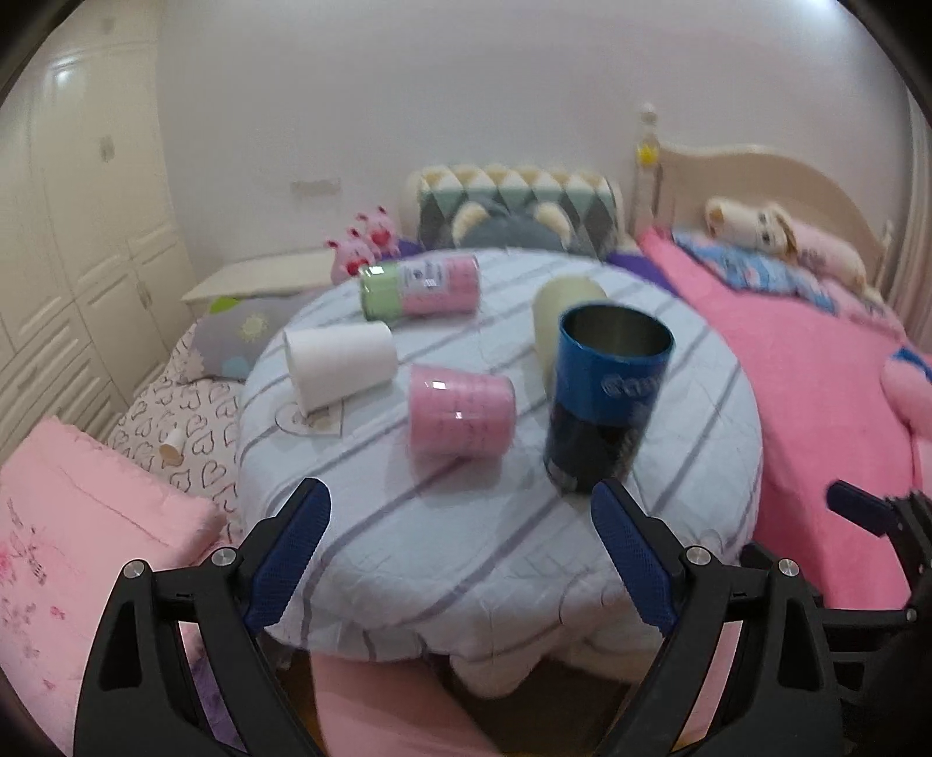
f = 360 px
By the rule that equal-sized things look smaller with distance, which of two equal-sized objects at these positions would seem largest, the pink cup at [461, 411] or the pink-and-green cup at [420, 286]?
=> The pink cup
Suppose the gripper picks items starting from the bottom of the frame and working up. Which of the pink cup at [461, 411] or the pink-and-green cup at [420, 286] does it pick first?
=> The pink cup
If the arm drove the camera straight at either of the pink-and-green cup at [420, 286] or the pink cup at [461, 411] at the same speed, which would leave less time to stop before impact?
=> The pink cup
